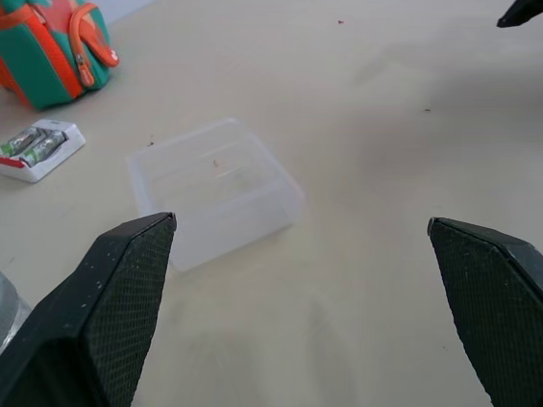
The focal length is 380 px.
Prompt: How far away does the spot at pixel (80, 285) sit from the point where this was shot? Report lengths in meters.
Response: About 0.064 meters

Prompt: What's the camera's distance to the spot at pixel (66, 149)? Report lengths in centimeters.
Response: About 38.3 centimeters

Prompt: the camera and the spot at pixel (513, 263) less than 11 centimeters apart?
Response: Yes

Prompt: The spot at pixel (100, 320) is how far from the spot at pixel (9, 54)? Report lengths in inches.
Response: About 19.9 inches

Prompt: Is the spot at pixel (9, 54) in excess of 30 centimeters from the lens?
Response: Yes

